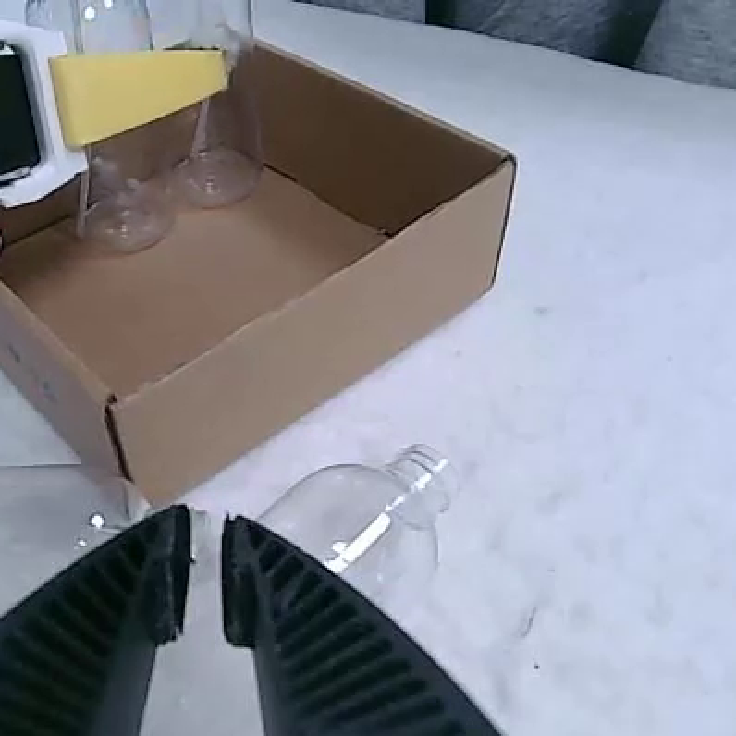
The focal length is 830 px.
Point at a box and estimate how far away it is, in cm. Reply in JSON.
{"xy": [313, 318], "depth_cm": 24.0}
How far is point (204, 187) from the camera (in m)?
0.352
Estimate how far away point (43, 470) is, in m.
0.265
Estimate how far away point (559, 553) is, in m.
0.229
